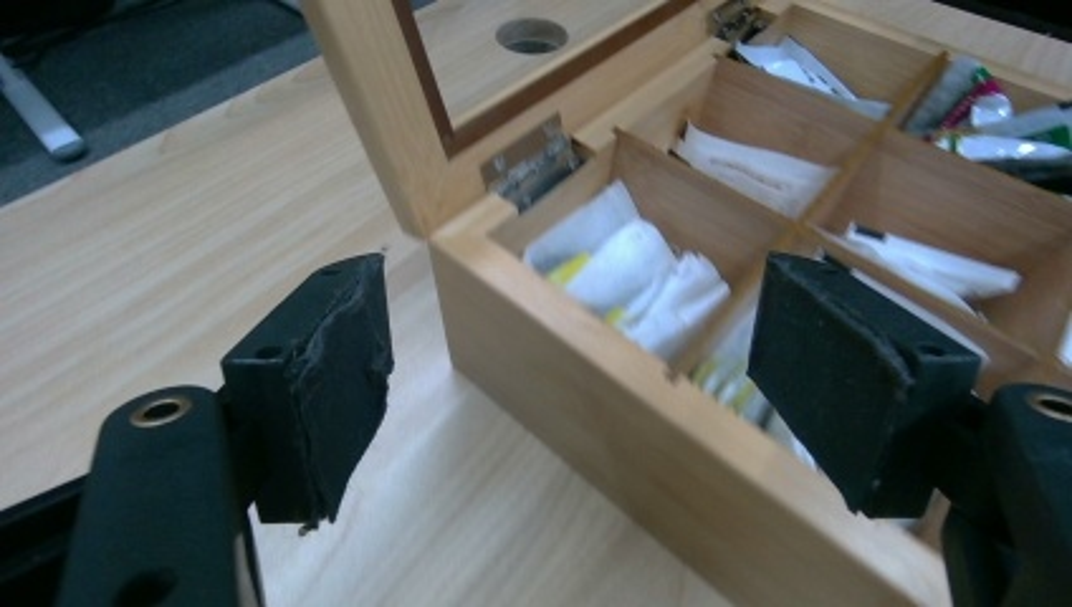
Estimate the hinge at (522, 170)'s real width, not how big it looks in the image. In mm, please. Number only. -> 18
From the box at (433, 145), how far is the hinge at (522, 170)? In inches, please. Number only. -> 1.4
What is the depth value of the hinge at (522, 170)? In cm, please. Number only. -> 18.1
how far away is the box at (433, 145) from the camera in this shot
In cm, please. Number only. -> 15.7
